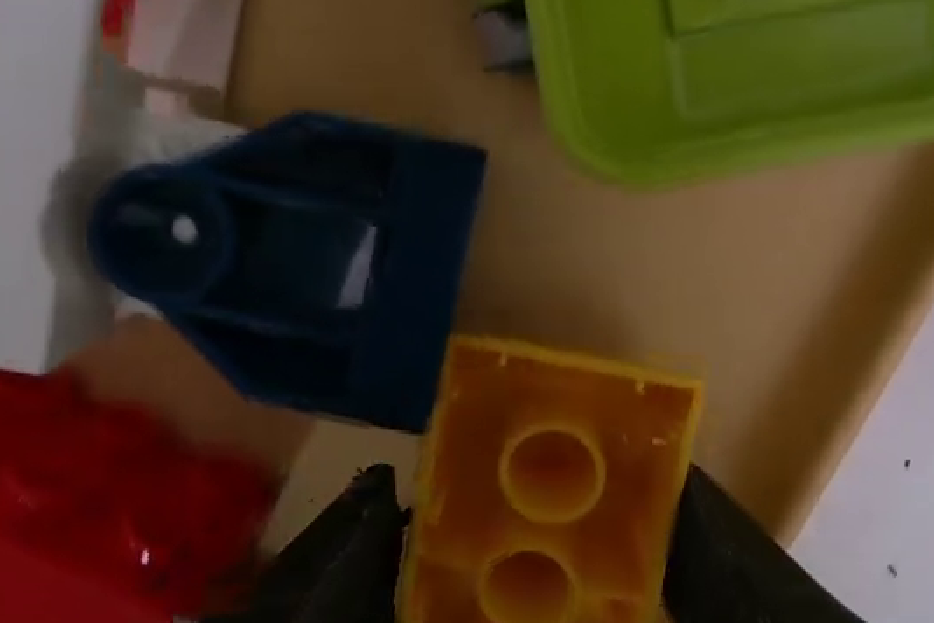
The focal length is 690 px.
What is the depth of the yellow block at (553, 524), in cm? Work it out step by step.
Actual span: about 3.1 cm
Opposite edges: (418, 497), (667, 547)
Span in the image = sqrt((667 - 418)^2 + (547 - 497)^2) = 254 px
Distance = focal length * actual span / span in the image = 690 * 3.1 / 254 = 8.4 cm
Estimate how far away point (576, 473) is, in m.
0.08
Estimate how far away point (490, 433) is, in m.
0.08
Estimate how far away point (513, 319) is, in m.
0.10
